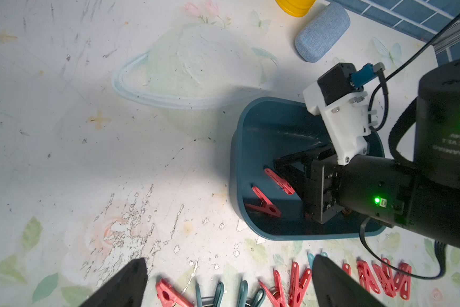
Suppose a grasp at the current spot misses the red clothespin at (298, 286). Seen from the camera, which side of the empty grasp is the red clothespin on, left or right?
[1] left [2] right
2
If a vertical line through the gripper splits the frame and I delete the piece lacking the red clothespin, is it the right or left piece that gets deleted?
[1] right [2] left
2
